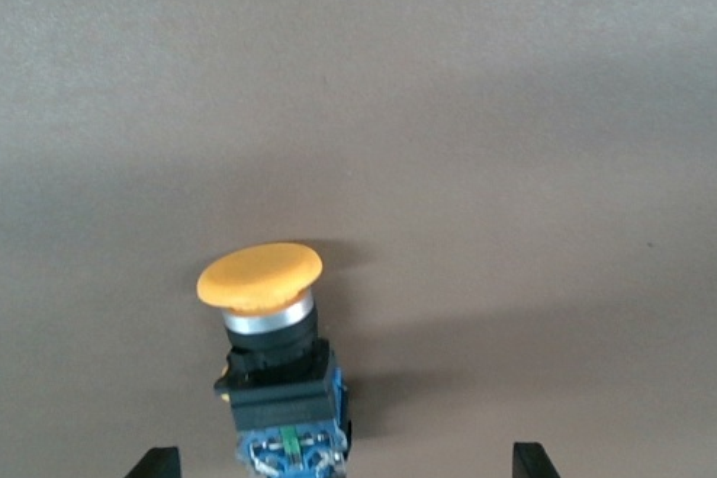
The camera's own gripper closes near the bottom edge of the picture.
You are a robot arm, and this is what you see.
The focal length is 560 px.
### Camera distance of the yellow-capped button at [257, 281] in metres? Return JSON.
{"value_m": 0.168}

### Is the target, the yellow-capped button at [257, 281], left or right of where the fingers are? Return JSON.
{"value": "left"}

### What is the vertical displacement of the yellow-capped button at [257, 281] from the gripper axis in the gripper's own frame in metres? Return JSON. Count down as positive.
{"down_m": -0.051}

